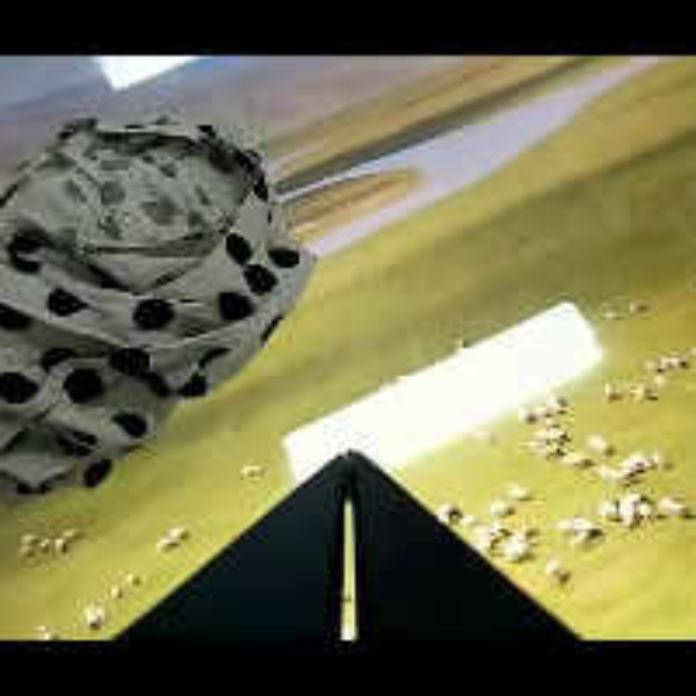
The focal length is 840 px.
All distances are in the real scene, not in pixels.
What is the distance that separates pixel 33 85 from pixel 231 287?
370mm

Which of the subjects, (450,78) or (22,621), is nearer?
(22,621)

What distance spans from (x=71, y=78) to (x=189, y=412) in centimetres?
40.2

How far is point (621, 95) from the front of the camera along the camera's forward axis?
758 mm

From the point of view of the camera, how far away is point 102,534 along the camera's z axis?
59.6 cm

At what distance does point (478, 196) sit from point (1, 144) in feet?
1.492

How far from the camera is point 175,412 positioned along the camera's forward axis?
25.34 inches

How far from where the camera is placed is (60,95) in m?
0.821

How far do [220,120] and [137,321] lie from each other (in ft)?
0.790

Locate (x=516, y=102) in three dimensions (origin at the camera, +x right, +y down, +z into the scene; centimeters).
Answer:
(15.3, -22.2, 76.4)

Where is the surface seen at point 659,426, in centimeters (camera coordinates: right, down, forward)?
(22.3, 5.6, 60.4)

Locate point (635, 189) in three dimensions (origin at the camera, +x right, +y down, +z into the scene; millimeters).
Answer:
(241, -133, 709)

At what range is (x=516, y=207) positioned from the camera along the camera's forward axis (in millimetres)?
709

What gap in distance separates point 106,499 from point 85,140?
0.321m

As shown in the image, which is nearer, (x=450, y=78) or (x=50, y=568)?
(x=50, y=568)

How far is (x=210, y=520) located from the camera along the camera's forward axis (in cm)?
59.7

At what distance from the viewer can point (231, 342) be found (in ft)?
2.037

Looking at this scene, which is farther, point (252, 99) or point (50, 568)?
point (252, 99)

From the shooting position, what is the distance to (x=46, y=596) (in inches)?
22.71

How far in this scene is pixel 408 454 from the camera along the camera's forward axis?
2.003ft

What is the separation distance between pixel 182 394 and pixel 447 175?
0.298 meters
